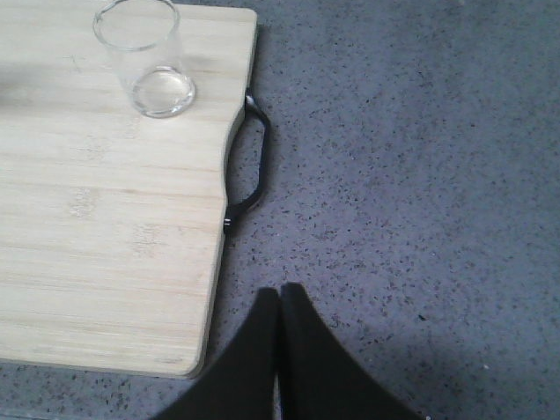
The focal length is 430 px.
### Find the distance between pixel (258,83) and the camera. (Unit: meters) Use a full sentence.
The estimated depth of pixel (258,83) from the camera is 0.34 m.

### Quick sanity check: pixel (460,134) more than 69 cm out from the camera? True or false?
false

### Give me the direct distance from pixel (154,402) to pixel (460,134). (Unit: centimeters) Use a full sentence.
The distance from pixel (154,402) to pixel (460,134) is 27 cm.

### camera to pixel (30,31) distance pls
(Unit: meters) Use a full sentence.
Along the camera's viewing axis, pixel (30,31) is 0.34 m out.

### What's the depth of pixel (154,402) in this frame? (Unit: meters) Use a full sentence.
The z-distance from the camera to pixel (154,402) is 0.23 m.

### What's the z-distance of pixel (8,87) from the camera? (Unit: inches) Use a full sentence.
From the lens, pixel (8,87) is about 12 in away.

